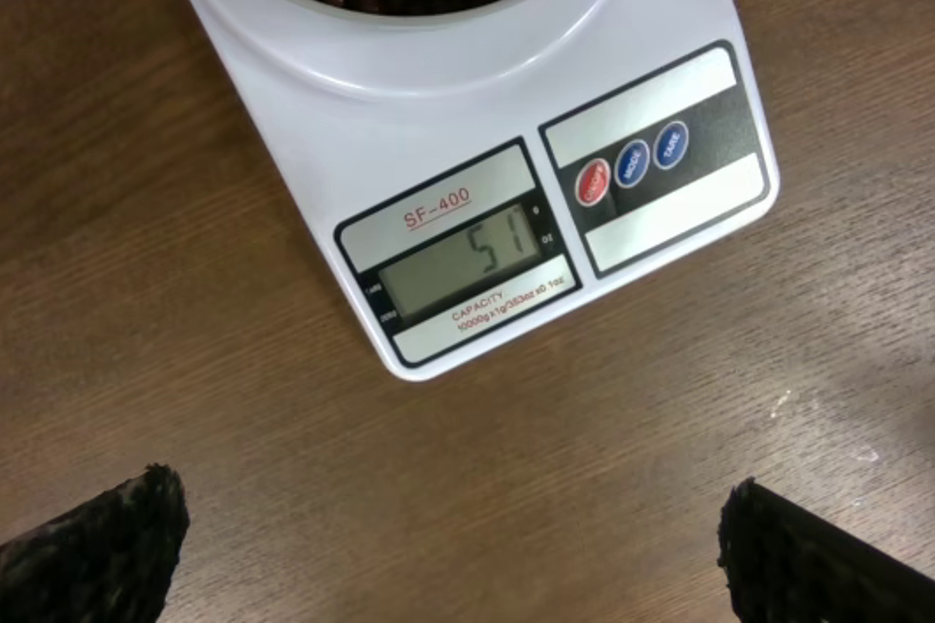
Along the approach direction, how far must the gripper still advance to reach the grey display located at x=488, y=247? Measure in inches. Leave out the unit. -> 4.3
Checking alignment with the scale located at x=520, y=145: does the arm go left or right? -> right
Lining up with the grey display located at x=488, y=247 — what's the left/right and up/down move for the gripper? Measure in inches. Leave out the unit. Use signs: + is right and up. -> +0.3, +0.3
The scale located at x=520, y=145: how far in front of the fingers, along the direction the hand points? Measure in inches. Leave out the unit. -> 4.5
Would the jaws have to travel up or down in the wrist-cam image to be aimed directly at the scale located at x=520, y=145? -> up
